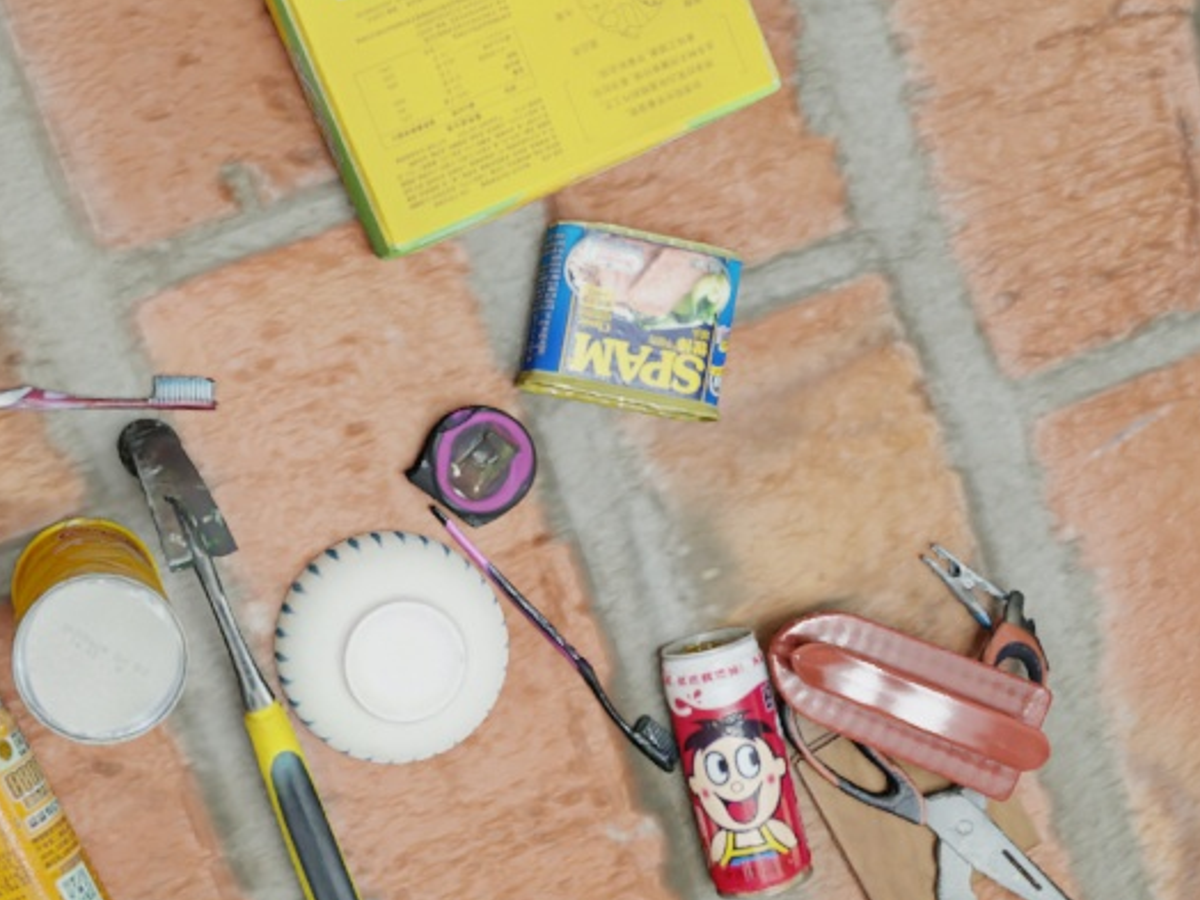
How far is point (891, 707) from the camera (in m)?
1.022
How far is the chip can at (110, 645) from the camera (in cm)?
92.3
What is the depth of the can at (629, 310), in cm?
104.1
